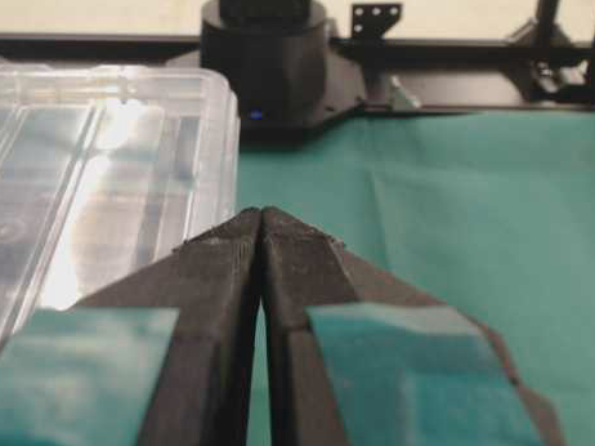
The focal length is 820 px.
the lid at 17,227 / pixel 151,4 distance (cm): 268.5
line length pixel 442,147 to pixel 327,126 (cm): 10.8
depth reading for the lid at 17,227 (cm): 42.8
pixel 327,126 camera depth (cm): 78.1
